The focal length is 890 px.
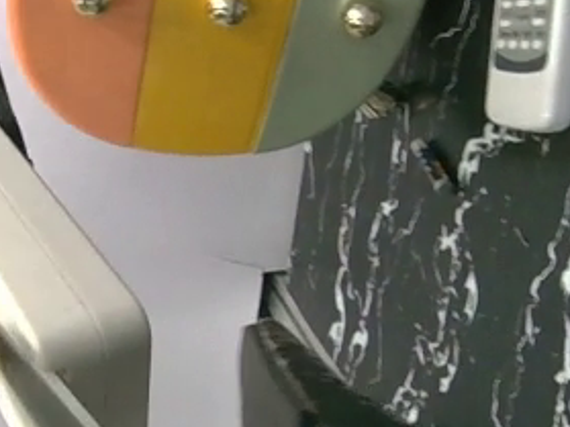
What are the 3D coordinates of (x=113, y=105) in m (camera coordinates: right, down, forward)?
(-0.102, -0.064, 0.516)

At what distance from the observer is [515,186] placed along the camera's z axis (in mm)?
472

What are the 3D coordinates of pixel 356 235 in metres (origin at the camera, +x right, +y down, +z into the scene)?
(0.049, 0.016, 0.654)

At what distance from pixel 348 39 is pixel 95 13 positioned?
0.148 meters

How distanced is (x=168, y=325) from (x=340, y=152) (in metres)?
0.249

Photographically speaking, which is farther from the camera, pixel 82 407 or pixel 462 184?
pixel 462 184

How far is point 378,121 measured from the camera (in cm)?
62.2

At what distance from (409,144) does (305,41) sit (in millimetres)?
106

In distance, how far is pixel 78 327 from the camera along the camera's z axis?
0.423 ft

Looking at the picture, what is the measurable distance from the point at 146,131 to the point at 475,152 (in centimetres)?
19.1

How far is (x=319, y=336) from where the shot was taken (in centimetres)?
72.0

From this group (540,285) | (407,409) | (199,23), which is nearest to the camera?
(540,285)

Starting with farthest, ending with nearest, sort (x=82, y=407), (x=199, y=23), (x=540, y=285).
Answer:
(x=199, y=23)
(x=540, y=285)
(x=82, y=407)

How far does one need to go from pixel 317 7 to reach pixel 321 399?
421mm

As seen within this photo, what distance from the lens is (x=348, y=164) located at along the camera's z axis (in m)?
0.672

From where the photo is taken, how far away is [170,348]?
82.7 centimetres

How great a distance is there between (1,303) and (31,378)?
1.4 centimetres

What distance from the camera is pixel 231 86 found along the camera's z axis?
526 mm

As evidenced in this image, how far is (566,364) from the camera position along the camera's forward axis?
430 millimetres

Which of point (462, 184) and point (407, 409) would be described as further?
point (407, 409)

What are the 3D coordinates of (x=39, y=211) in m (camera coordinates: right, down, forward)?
(-0.042, 0.000, 0.147)

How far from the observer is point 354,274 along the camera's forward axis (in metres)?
0.659

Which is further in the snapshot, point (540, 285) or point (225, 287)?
point (225, 287)
